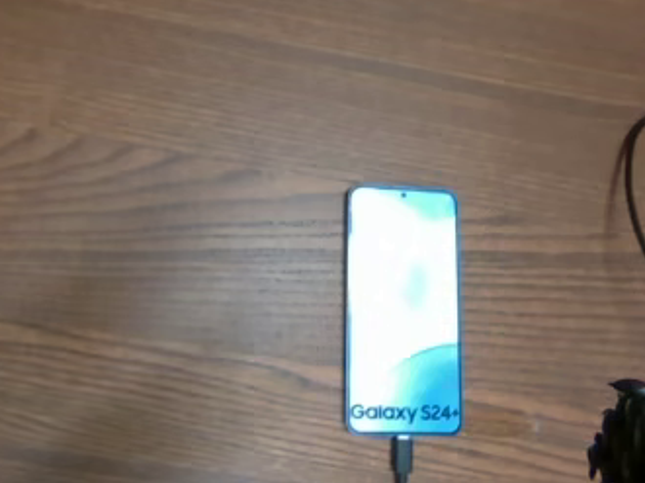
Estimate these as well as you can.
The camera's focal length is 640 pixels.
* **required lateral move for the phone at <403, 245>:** right
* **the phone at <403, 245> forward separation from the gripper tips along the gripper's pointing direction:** 0.291 metres
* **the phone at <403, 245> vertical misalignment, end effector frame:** down: 0.131 metres
